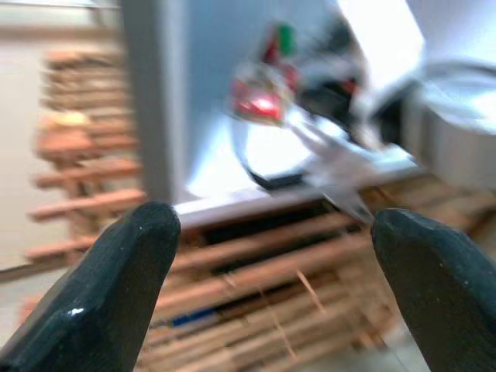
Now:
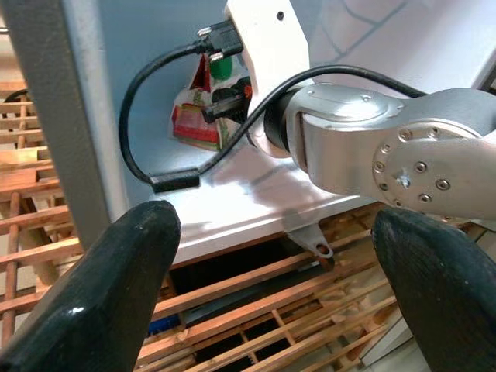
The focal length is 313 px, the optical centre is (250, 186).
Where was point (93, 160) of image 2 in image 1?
[156, 102]
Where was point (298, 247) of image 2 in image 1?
[334, 210]
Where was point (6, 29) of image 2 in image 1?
out of view
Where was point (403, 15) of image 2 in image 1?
out of view
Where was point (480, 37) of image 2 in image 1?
out of view
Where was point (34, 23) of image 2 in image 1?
out of view
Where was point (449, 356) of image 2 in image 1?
on the gripper
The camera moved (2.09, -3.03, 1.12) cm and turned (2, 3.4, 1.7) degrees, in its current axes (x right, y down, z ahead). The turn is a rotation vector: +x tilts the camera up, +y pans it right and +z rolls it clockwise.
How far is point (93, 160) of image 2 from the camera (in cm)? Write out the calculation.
Same point in image 1: (156, 102)
Lens distortion: small
Without the rotation = (156, 102) rotated by (-2, -3.4, -1.7) degrees = (134, 115)
Parallax in y = 115 - 160 = -45 px
Pixels from centre = 115 - 186 = -71 px
Depth = (focal length * move down - pixels from centre * move ahead) / parallax = (313 * (-3.03) - (-71) * 1.12) / (-45) = (-948.39 - (-79.52)) / (-45) = -868.87 / (-45) = 19.3 cm
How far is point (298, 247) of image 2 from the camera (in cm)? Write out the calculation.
Same point in image 1: (334, 210)
Lens distortion: small
Without the rotation = (334, 210) rotated by (-2, -3.4, -1.7) degrees = (315, 218)
Parallax in y = 218 - 247 = -29 px
Pixels from centre = 218 - 186 = 32 px
Depth = (focal length * move down - pixels from centre * move ahead) / parallax = (313 * (-3.03) - 32 * 1.12) / (-29) = (-948.39 - 35.84) / (-29) = -984.23 / (-29) = 33.9 cm
